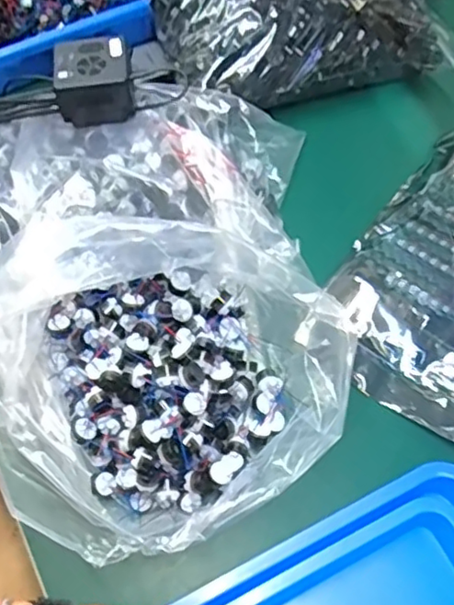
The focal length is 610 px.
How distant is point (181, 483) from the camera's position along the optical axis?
0.548 m

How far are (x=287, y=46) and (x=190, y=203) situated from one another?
0.261 m

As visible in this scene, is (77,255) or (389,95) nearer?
(77,255)

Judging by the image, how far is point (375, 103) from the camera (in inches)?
34.01

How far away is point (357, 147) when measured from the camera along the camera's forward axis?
898 mm

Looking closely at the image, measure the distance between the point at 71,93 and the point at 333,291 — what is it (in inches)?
13.33

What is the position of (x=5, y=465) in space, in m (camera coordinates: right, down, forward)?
(-0.205, 0.152, 0.543)

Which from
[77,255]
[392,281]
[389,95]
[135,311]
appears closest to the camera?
[77,255]

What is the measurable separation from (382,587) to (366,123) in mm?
606

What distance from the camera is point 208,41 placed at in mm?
765

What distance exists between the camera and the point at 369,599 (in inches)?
20.87

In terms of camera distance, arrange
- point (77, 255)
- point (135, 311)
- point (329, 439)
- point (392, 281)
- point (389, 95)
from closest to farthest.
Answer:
point (77, 255) < point (329, 439) < point (135, 311) < point (392, 281) < point (389, 95)

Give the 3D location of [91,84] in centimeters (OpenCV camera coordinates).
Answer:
(-13.9, -21.7, 66.9)

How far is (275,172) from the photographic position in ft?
2.433

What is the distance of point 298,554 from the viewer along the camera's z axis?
1.708 feet

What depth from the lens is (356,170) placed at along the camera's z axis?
36.19 inches

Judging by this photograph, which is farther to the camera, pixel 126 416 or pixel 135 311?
pixel 135 311

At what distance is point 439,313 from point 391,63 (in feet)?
1.124

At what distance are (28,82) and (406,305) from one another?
51.1 centimetres

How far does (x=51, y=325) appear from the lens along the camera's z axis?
0.583m

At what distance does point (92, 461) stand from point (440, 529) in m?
0.337

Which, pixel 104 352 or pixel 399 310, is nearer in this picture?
pixel 104 352

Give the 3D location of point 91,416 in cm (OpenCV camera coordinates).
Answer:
(-12.7, 10.8, 55.8)
